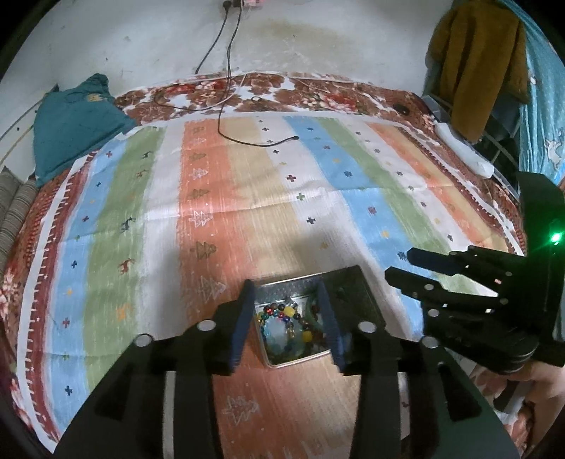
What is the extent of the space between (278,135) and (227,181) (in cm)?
23.8

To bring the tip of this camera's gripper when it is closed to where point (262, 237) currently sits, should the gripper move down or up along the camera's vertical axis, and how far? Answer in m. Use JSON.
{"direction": "up", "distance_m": 0.028}

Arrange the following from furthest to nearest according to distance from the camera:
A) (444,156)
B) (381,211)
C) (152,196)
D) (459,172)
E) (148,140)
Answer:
(444,156)
(459,172)
(148,140)
(381,211)
(152,196)

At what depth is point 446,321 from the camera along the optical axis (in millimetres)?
93

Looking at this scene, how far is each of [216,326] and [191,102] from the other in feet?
2.72

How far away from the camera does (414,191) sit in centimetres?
50.5

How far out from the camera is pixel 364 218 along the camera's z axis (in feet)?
1.33

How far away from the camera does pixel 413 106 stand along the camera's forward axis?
2.907 ft

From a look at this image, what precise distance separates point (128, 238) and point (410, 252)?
1.341ft

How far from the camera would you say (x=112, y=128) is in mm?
478

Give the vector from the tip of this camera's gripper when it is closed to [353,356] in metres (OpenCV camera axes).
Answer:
(0.025, 0.011, -0.062)

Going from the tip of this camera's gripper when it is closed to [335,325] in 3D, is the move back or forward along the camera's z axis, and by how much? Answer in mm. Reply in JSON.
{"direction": "back", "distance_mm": 45}

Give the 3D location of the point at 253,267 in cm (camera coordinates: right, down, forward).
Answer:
(-4.8, 5.1, 31.3)

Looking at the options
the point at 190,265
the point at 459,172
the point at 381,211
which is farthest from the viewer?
the point at 459,172

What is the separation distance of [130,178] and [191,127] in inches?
9.73

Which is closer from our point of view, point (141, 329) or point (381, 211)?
point (141, 329)

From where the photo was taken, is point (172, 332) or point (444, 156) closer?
point (172, 332)

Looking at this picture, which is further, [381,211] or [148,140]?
[148,140]

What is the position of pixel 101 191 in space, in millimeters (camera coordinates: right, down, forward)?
(-427, -95, 359)

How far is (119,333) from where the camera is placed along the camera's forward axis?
20.8 centimetres

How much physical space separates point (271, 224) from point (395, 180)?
0.37m

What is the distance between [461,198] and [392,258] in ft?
1.54

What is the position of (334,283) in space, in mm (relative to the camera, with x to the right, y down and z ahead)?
(66, 69, 285)

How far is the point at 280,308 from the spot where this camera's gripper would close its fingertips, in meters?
0.15

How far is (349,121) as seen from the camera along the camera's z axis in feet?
2.35

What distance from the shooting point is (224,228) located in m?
0.35

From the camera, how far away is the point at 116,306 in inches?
9.10
